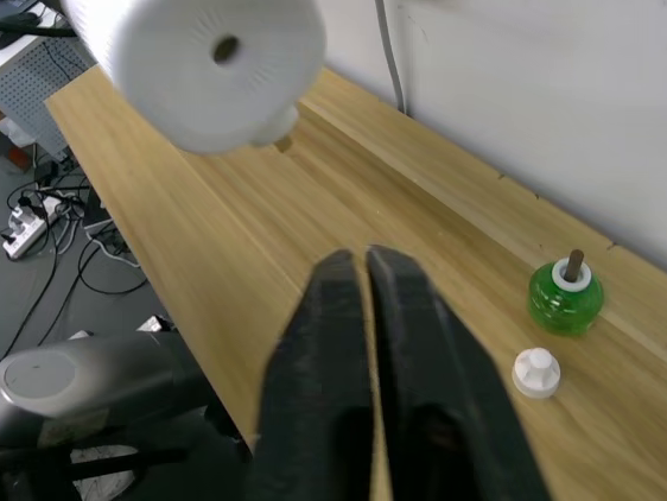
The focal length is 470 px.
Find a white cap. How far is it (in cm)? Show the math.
Location: (535, 373)
Opposite edges: (537, 348), (537, 398)
Size in the image = 398 - 348 = 50 px
Actual size ≈ 3.1 cm
Depth = focal length × actual size / size in the image = 470 × 3.1 / 50 = 29.1 cm
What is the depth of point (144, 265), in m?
0.422
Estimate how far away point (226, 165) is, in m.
0.471
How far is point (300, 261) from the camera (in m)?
0.384
